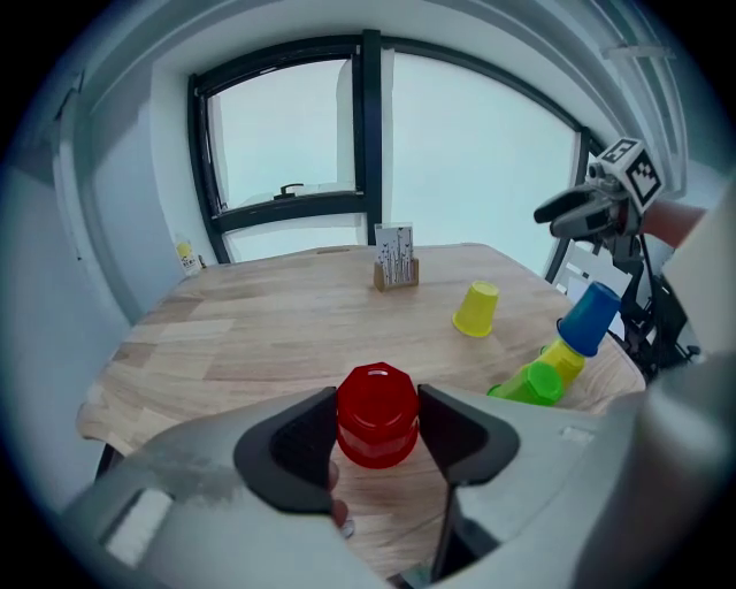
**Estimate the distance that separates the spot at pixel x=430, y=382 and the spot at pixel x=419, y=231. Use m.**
0.946 m

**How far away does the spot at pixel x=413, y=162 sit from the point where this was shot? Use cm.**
75.3 cm

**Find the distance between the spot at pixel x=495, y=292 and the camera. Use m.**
0.243 m

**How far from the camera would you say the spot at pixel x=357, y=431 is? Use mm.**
93 mm

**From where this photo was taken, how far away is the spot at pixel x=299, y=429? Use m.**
0.064 m

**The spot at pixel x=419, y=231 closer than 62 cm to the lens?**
no

